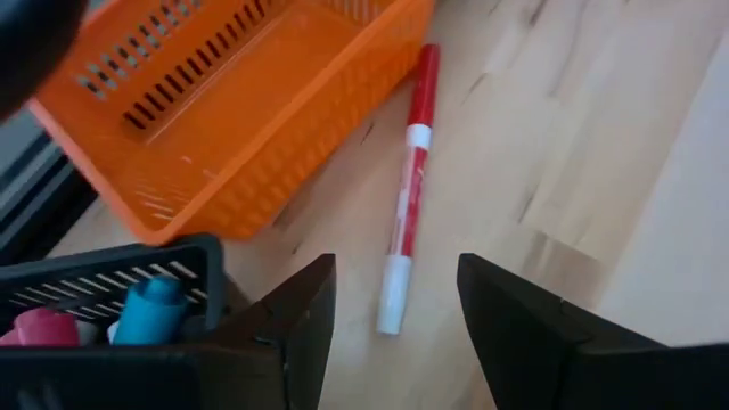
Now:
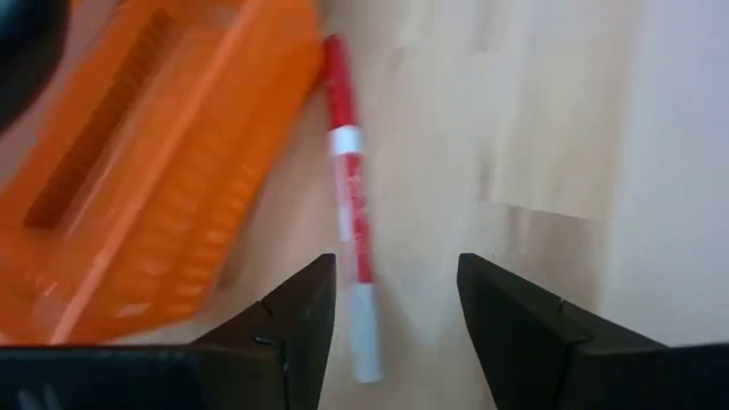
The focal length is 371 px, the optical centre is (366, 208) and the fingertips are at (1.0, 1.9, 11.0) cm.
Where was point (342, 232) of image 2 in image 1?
[399, 210]
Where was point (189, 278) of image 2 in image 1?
[261, 208]
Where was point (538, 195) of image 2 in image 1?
[564, 230]
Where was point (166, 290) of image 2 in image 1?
[243, 214]
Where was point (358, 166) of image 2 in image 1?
[423, 161]
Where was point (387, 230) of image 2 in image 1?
[431, 220]
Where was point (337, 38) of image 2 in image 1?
[435, 48]
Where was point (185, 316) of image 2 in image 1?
[244, 238]
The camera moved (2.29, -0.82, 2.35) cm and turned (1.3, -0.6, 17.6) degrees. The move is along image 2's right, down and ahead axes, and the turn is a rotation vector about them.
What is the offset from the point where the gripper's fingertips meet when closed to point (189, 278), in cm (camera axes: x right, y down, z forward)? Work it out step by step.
Match in image 1: (261, 208)
Lens distortion: small
Corrected for the turn = (261, 208) rotated by (-1.3, 0.6, -17.6) degrees = (271, 247)
Parallax in x = 271 - 189 = 82 px
Pixels from centre = 271 - 366 = -95 px
Depth = (focal length × move right - pixels from centre × move ahead) / parallax = (371 × 2.29 - (-95) × 2.35) / 82 = (849.59 - (-223.25)) / 82 = 1072.84 / 82 = 13.1 cm
Right of the camera = (x - centre x) × depth / focal length = (189 - 366) × 13.1 / 371 = -6.2 cm
Down from the camera = (y - centre y) × depth / focal length = (278 - 208) × 13.1 / 371 = 2.5 cm
From the fingertips = (right, down, depth) - fingertips = (-6.2, 2.5, 13.1) - (1.0, 1.9, 11.0) = (-7.2, 0.6, 2.1) cm
Between the fingers? no
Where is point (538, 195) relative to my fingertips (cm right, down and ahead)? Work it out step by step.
Match in image 1: (564, 230)
Lens distortion: small
Corrected for the turn = (564, 230) rotated by (-1.3, 0.6, -17.6) degrees = (568, 177)
Parallax in x = 568 - 538 = 30 px
Pixels from centre = 568 - 366 = 202 px
Depth = (focal length × move right - pixels from centre × move ahead) / parallax = (371 × 2.29 - 202 × 2.35) / 30 = (849.59 - 474.7) / 30 = 374.89 / 30 = 12.5 cm
Right of the camera = (x - centre x) × depth / focal length = (538 - 366) × 12.5 / 371 = 5.8 cm
Down from the camera = (y - centre y) × depth / focal length = (195 - 208) × 12.5 / 371 = -0.4 cm
From the fingertips = (right, down, depth) - fingertips = (5.8, -0.4, 12.5) - (1.0, 1.9, 11.0) = (4.8, -2.3, 1.5) cm
Between the fingers? no
